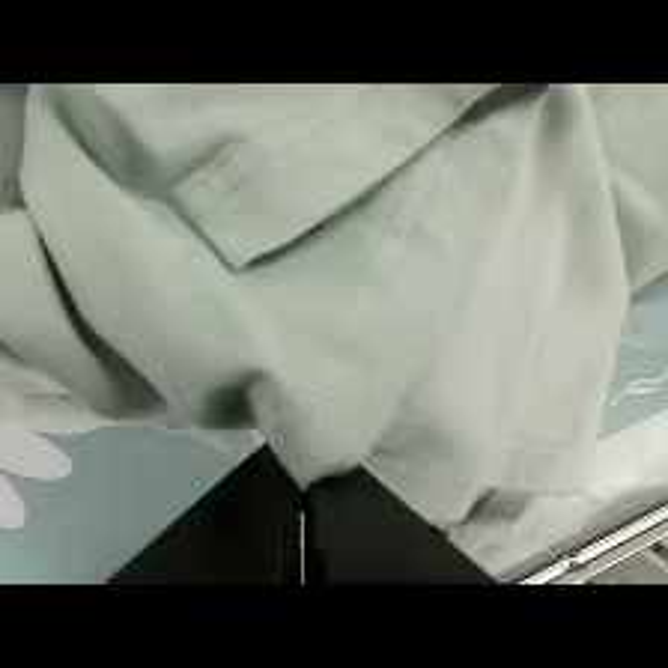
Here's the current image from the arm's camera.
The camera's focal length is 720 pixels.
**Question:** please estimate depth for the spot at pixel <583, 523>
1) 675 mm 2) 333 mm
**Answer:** 2

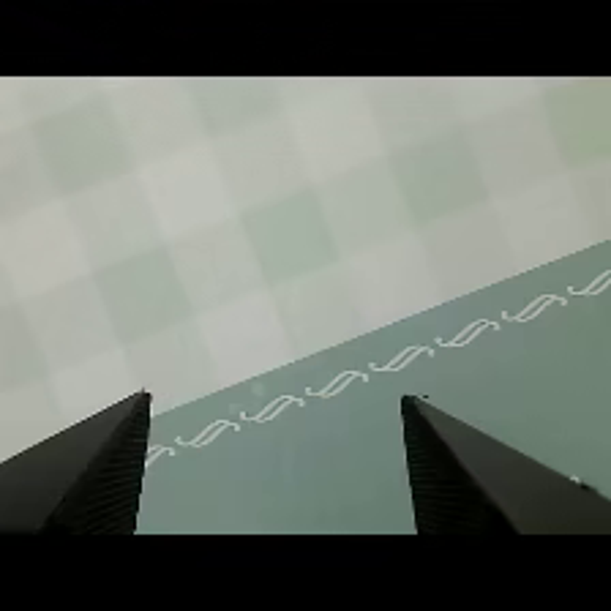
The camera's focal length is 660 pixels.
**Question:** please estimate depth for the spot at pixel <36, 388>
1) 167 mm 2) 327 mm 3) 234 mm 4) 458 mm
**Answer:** 2

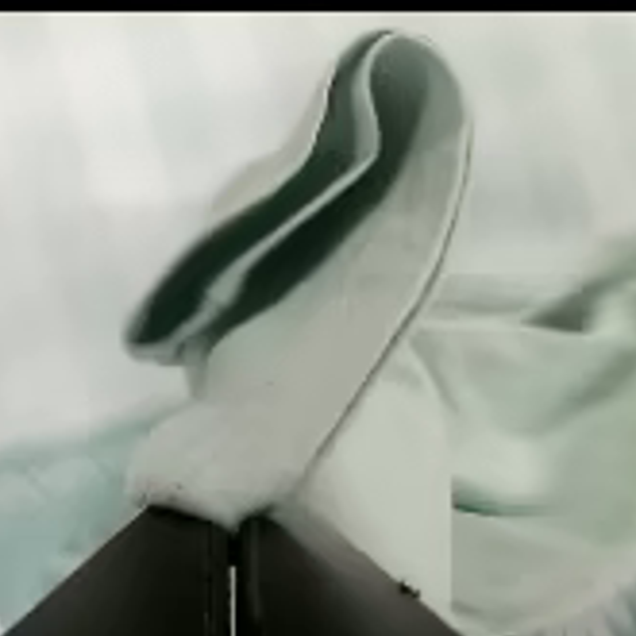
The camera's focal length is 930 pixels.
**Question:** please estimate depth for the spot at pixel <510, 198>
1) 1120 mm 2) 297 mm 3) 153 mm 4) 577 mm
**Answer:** 4

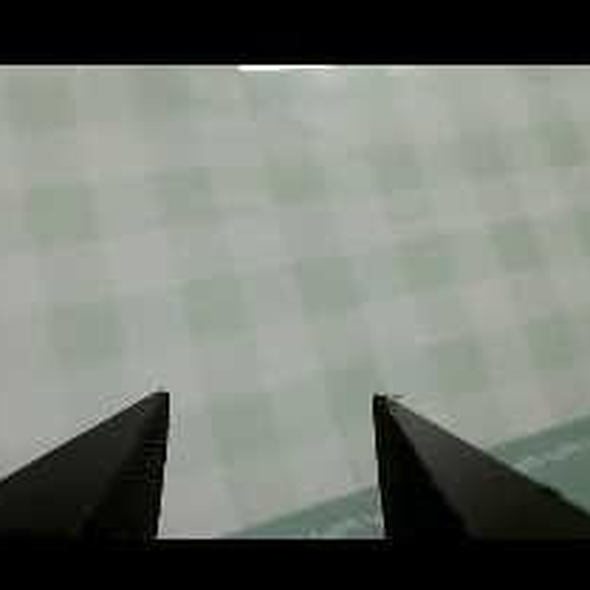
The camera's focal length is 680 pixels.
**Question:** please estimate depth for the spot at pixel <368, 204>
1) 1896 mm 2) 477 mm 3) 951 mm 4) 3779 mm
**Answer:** 2

